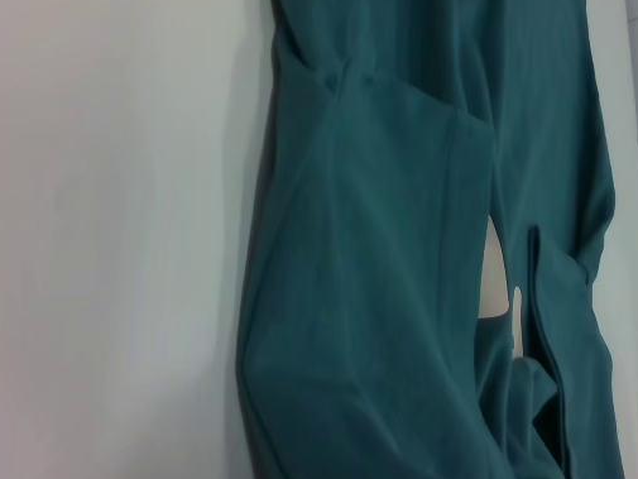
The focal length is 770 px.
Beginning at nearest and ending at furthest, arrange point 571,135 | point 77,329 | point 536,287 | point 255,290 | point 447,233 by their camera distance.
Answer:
point 77,329 < point 255,290 < point 447,233 < point 536,287 < point 571,135

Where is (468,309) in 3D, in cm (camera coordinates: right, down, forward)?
(5.7, 2.7, 29.1)

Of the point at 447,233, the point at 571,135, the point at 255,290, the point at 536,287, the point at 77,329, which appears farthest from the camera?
the point at 571,135

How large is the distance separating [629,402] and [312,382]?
508 mm

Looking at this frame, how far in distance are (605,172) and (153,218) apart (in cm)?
47.5

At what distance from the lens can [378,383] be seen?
22.8 centimetres

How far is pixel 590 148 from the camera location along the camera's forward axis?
590 mm

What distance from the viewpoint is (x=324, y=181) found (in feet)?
0.724

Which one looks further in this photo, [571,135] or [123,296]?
[571,135]

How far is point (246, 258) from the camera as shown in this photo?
0.671 ft

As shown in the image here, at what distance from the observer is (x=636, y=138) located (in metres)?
0.900

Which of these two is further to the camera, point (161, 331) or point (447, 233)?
point (447, 233)

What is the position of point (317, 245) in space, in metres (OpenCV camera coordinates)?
(0.000, 0.002, 0.214)

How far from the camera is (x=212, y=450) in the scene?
0.181 metres

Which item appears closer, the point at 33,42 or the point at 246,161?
the point at 33,42

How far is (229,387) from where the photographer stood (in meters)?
0.190

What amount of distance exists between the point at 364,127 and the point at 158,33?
84mm

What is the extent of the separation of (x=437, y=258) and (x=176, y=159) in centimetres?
12.7

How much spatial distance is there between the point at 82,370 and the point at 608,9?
829 mm

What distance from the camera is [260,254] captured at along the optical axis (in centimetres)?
20.2

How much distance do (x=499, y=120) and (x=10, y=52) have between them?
0.281 m

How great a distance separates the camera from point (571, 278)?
1.523ft

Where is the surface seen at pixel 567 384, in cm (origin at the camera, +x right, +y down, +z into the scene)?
(13.3, 7.8, 40.6)
